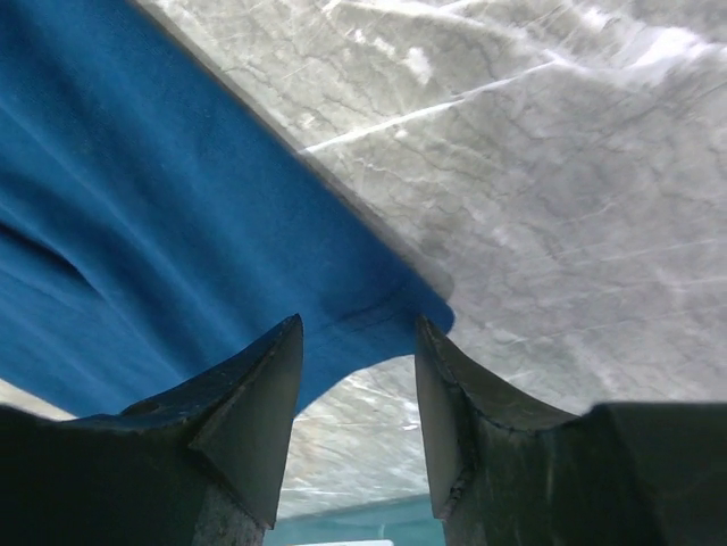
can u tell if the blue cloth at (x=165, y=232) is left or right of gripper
Left.
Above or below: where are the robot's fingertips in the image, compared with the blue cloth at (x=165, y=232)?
Below.
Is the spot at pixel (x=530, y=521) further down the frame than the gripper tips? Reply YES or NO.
YES.
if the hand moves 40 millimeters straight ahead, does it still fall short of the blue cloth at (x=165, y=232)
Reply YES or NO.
NO.
